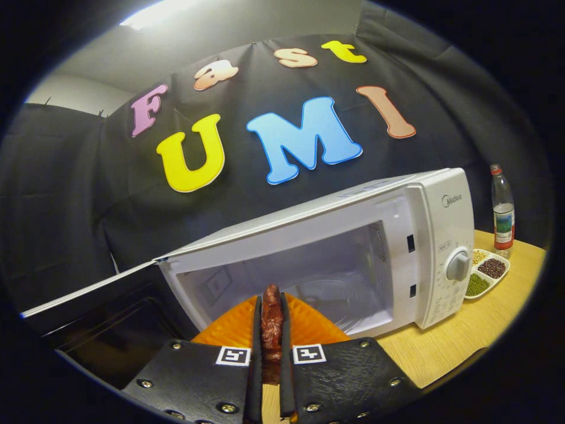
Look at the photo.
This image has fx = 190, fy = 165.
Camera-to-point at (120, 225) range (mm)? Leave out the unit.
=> 654
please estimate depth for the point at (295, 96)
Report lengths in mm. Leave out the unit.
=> 606
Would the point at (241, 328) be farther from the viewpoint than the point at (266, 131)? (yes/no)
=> No.
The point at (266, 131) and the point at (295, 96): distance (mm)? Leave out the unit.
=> 211
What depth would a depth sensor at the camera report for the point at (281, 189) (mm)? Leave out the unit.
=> 603
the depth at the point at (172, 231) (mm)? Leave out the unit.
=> 641
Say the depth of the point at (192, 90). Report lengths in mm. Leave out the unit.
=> 664
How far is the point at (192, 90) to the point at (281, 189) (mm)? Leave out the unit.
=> 723
